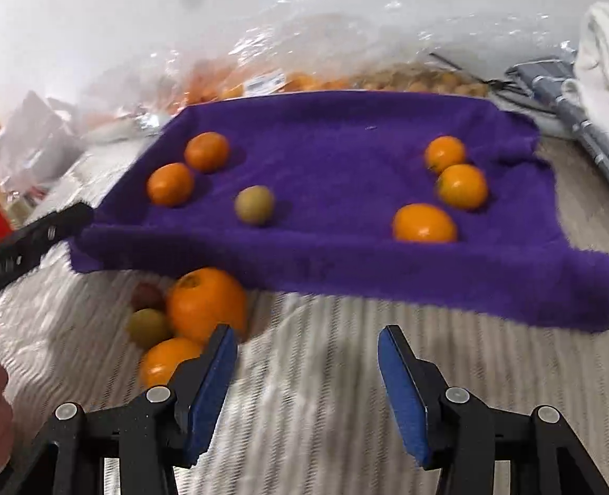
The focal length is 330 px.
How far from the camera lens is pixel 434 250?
0.15 m

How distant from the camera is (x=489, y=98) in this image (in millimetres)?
303

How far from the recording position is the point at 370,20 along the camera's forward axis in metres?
0.32

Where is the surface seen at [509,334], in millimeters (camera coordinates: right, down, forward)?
(111, 47, 147)

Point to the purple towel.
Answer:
(354, 228)

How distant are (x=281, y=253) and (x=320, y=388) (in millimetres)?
72

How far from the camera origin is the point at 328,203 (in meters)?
0.23

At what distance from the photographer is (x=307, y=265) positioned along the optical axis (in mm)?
173

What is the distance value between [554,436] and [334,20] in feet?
1.45

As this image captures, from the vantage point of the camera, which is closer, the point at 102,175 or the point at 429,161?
the point at 429,161

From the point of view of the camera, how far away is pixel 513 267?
0.14 m

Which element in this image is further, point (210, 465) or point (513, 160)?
point (513, 160)

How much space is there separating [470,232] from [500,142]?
0.08m

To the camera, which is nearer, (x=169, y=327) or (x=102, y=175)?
(x=169, y=327)

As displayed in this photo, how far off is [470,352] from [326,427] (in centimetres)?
8.1

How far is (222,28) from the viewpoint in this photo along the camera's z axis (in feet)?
1.31

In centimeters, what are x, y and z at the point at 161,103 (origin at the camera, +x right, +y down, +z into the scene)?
(-18.7, -18.8, 36.5)

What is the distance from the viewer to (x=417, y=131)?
10.83 inches
